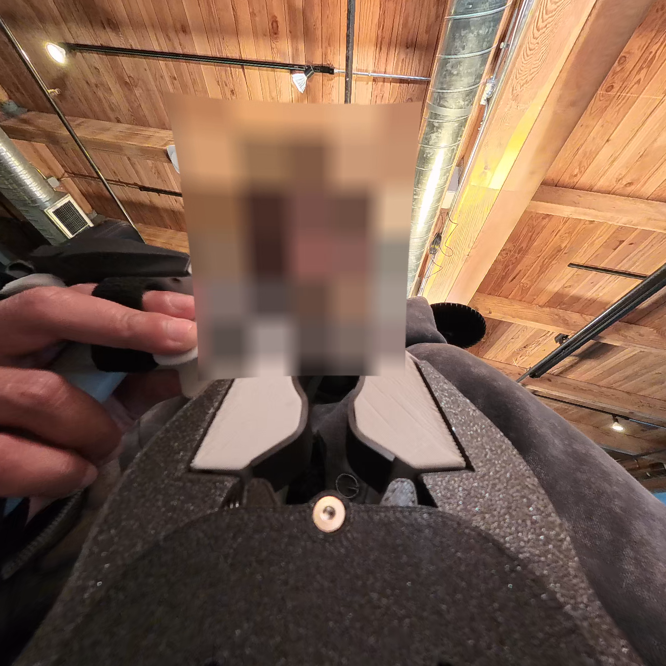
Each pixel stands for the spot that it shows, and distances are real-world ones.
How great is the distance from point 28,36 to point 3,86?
800mm

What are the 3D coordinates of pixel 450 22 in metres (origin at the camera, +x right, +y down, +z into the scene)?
(0.507, -1.345, 1.211)

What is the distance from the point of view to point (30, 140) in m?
2.778

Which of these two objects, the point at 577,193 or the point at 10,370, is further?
the point at 577,193

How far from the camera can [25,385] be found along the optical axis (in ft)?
0.322

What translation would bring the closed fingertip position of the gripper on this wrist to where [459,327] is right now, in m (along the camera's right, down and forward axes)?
(0.700, -0.015, 1.395)

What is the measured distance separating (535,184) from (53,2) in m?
3.827

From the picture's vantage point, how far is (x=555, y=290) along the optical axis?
301.9 centimetres

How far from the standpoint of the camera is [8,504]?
10.7 centimetres

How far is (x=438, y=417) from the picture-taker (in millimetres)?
75

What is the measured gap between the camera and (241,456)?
65mm

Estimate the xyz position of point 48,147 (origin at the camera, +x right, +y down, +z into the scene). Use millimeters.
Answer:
(-3310, -2153, 3250)

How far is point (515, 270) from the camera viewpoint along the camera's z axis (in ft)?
9.682

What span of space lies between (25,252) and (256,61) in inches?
182.67

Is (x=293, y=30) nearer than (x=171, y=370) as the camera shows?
No

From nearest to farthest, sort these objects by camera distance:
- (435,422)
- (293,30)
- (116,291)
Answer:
(435,422) < (116,291) < (293,30)

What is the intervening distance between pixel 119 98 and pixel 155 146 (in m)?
0.643

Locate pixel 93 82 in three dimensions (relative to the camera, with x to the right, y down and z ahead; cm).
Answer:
(-219.0, -229.4, 255.8)

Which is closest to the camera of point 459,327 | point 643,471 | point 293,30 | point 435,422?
point 435,422

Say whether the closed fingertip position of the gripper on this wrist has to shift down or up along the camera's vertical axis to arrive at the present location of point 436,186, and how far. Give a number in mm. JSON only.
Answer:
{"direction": "up", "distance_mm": 895}

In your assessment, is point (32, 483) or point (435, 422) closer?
point (435, 422)

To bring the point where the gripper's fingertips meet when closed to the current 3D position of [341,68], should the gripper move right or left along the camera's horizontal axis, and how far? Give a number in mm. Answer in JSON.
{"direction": "right", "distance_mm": 64}

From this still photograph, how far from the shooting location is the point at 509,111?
1.540 m

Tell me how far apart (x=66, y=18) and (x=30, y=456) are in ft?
12.711

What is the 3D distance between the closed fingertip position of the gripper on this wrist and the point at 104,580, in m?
0.126

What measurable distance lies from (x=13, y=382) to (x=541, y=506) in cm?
16.0

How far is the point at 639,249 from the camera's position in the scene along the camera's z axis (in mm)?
2453
